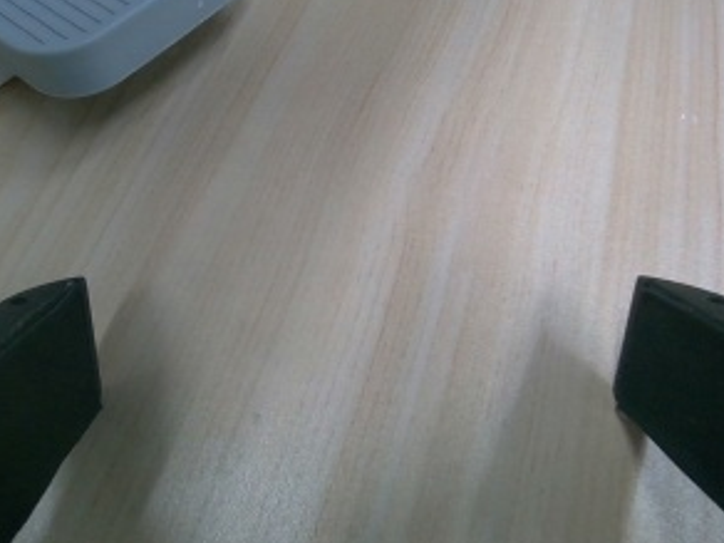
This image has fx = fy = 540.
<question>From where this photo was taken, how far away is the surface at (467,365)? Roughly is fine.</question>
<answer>about 4 inches</answer>
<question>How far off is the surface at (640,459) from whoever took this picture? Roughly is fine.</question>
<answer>about 4 inches</answer>
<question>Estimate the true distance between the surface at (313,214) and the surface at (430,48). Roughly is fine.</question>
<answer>about 2 inches</answer>
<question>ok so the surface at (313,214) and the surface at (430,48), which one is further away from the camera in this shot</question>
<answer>the surface at (430,48)</answer>
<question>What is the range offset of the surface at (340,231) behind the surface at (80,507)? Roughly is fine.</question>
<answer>about 1 inch</answer>
